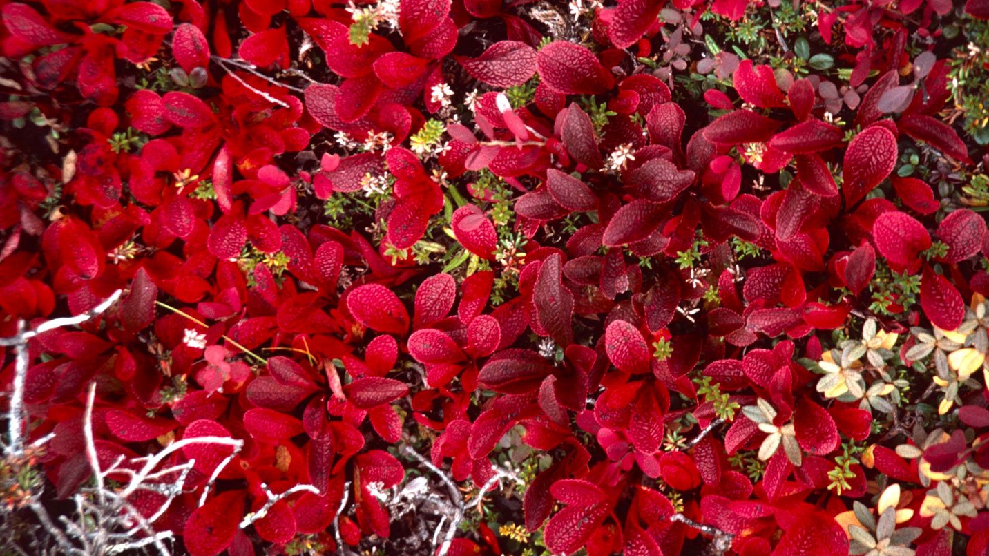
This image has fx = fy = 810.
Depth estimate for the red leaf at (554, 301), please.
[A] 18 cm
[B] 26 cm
B
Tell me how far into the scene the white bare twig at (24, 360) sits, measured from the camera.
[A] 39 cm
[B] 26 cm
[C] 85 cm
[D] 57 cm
B
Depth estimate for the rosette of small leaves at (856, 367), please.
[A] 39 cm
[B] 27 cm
B
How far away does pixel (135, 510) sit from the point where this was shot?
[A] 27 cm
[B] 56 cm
A
